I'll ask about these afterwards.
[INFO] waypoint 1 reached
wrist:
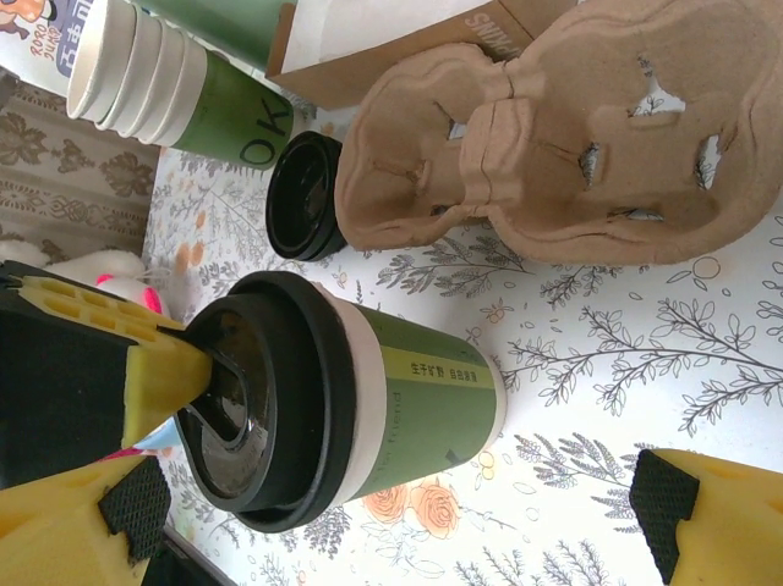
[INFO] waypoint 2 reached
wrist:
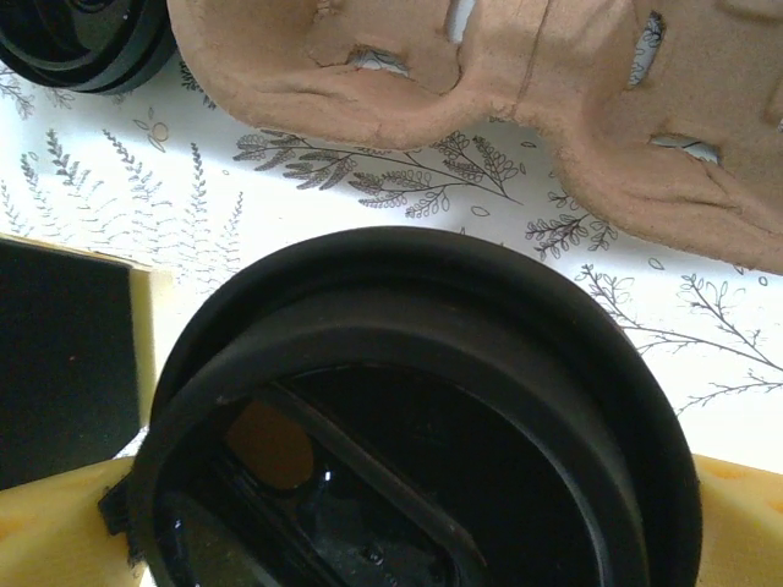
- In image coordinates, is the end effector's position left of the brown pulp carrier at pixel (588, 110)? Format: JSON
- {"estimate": true}
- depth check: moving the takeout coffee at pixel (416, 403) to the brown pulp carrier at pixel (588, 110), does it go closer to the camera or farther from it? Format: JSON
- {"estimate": "farther"}
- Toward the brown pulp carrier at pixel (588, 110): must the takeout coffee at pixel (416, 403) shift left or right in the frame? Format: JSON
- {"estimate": "right"}
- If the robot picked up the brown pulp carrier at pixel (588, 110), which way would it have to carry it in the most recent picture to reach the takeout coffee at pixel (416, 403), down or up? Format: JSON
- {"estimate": "down"}
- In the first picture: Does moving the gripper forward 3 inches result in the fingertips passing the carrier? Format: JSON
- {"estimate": false}
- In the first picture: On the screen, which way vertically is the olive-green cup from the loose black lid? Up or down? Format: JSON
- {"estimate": "down"}
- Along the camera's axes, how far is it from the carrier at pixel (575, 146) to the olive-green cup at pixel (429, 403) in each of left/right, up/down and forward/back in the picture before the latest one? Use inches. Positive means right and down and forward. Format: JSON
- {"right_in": -2.8, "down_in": 4.2, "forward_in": -1.7}
